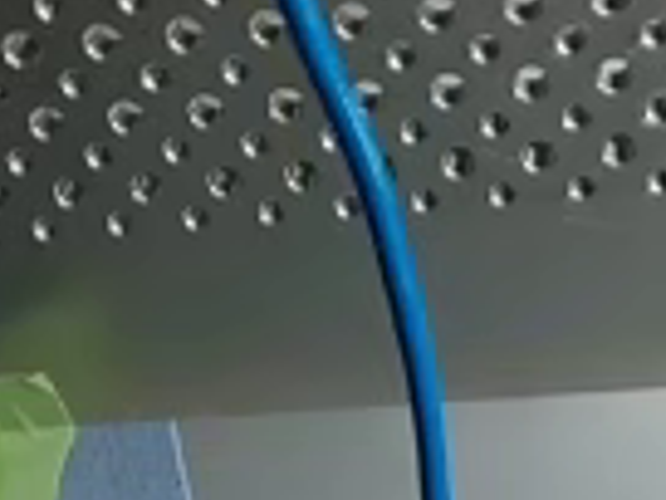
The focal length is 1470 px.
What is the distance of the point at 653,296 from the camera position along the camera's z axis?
0.39 meters

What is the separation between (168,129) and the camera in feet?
1.24

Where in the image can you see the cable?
(374,193)

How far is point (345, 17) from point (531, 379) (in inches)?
4.61

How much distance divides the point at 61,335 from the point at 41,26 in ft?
0.31

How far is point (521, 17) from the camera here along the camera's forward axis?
1.153ft

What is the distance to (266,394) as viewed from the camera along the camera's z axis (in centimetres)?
42.4

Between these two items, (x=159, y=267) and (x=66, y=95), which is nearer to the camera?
(x=66, y=95)

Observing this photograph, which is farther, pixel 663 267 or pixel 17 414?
pixel 17 414

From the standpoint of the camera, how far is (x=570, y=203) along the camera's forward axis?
1.235 ft

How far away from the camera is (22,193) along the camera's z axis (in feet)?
1.29

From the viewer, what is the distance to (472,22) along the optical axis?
0.35m

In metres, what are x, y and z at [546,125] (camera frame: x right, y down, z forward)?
(0.052, -0.031, 0.364)

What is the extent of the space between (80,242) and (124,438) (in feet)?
0.43

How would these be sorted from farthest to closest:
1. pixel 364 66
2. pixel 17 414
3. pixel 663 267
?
1. pixel 17 414
2. pixel 663 267
3. pixel 364 66

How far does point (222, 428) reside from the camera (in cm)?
50.7

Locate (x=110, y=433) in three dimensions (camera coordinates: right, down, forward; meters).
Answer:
(-0.076, 0.063, 0.512)

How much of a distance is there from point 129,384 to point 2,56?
10.3 centimetres
